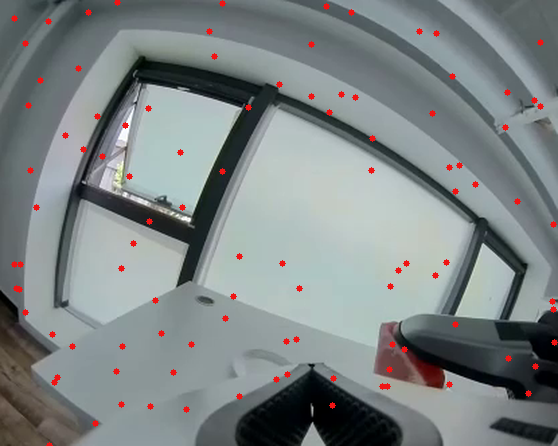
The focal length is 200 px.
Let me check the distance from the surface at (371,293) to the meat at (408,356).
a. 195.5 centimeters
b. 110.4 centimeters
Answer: b
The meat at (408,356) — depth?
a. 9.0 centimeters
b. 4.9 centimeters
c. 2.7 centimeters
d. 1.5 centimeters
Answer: a
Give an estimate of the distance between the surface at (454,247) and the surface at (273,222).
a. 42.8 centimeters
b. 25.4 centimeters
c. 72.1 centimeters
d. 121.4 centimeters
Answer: d
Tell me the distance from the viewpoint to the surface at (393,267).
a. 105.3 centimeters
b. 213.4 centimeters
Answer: a
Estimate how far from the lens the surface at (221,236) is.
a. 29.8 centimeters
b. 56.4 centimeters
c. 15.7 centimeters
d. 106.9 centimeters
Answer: d
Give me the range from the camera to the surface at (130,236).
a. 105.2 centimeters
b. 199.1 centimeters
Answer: a
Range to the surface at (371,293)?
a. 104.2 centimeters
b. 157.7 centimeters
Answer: a
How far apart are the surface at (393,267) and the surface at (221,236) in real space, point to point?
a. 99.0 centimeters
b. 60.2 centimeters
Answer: a
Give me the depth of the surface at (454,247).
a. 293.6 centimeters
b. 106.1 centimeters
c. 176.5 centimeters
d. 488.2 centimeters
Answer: b
